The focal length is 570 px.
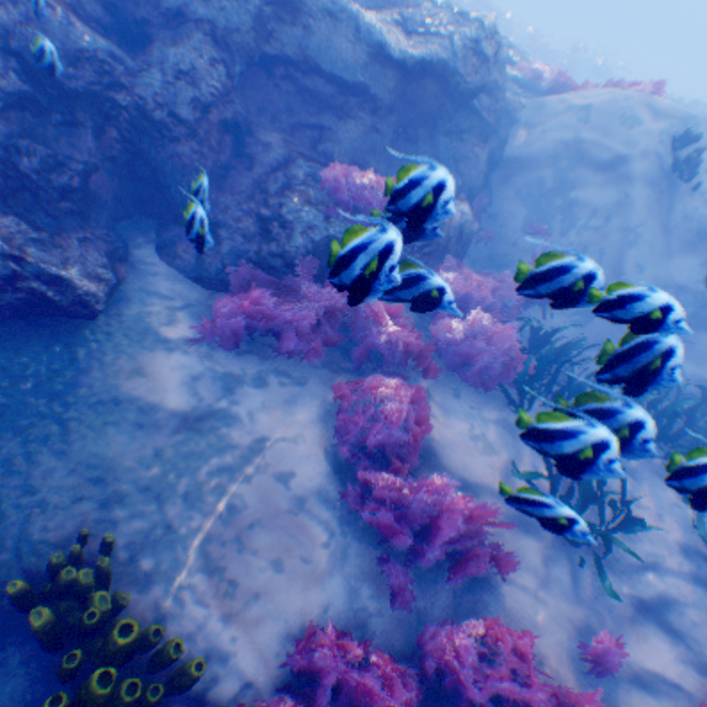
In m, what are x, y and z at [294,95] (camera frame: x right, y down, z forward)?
(-0.86, -3.86, 8.27)

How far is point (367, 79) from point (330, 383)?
503 centimetres

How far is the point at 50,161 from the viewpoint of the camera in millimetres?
6179

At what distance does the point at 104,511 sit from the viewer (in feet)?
15.8

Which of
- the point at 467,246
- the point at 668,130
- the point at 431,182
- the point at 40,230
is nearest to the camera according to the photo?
the point at 431,182

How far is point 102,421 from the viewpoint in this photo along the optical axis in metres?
5.22

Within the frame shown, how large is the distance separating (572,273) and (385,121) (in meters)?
6.26

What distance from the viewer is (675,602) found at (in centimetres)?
626

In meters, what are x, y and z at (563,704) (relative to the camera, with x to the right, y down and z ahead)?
(1.77, 2.90, 4.89)

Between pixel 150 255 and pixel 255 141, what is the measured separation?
2.20 m

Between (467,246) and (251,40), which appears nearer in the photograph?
(251,40)

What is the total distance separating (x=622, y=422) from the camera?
399 centimetres

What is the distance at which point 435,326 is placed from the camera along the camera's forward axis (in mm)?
7965

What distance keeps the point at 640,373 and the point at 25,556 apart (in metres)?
4.59

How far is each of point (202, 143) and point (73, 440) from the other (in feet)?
13.1

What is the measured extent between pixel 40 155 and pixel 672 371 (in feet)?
20.8

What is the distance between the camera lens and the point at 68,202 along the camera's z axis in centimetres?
633

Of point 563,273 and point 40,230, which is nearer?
point 563,273

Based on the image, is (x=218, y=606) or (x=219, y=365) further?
(x=219, y=365)

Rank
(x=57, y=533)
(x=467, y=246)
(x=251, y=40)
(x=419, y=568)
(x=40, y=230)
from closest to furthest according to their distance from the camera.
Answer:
(x=57, y=533) → (x=419, y=568) → (x=40, y=230) → (x=251, y=40) → (x=467, y=246)

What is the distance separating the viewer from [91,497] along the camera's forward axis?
4834 millimetres

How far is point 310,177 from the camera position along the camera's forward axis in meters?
7.44

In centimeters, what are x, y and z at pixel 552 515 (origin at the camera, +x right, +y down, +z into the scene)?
(139, 110, 395)
